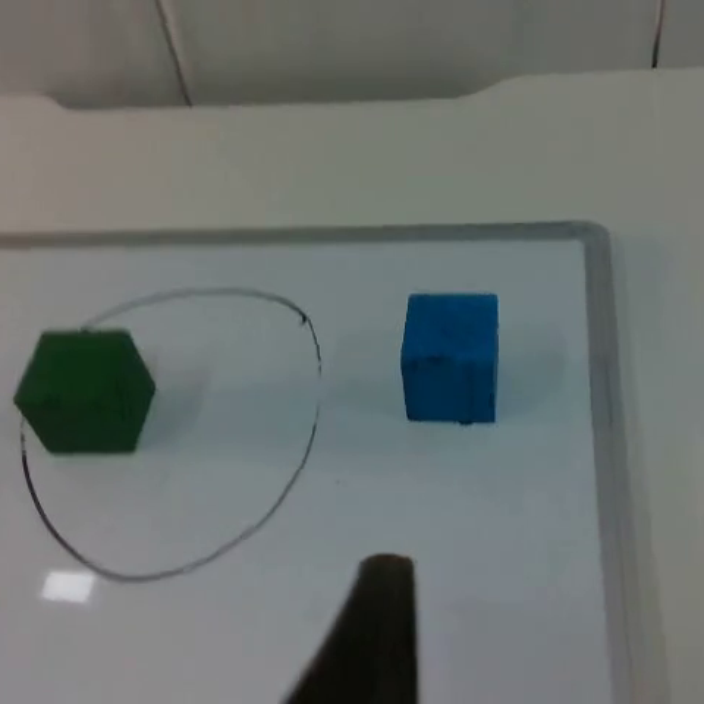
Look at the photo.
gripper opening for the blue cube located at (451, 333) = 5.0 centimeters
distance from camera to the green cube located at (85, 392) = 47.5 centimeters
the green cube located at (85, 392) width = 7.6 centimeters
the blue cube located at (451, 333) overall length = 7.1 centimeters
